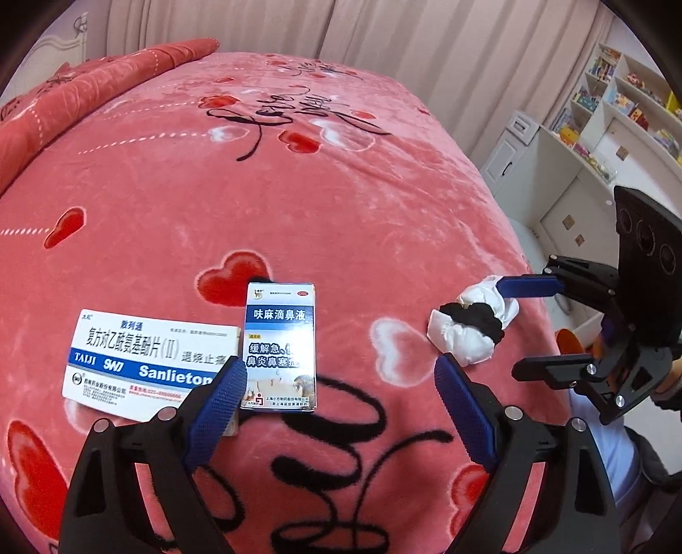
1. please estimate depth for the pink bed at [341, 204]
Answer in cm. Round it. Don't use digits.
Twenty-three centimetres
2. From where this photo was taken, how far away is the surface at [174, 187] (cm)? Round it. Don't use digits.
Twenty centimetres
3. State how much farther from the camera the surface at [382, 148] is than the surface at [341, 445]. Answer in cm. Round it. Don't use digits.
Twenty-one centimetres
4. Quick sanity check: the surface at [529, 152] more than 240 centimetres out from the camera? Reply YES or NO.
NO
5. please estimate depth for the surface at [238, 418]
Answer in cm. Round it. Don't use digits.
Twelve centimetres
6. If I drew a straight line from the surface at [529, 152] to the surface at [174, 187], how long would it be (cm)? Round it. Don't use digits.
One hundred seventy-eight centimetres
